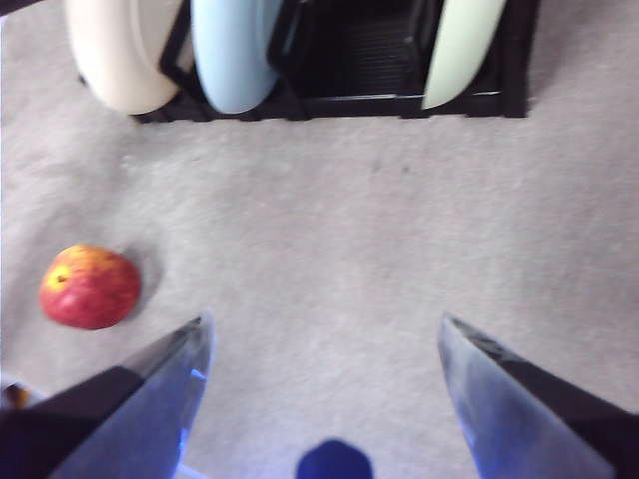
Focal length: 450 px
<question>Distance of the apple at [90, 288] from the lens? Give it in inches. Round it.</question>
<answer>about 15in</answer>
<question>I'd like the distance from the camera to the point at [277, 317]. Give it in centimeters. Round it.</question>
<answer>about 35cm</answer>
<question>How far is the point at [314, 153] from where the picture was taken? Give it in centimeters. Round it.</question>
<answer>about 39cm</answer>
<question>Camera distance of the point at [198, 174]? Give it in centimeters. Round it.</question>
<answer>about 44cm</answer>
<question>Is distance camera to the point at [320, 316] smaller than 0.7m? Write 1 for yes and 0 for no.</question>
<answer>1</answer>
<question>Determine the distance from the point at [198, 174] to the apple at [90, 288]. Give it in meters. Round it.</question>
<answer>about 0.14m</answer>
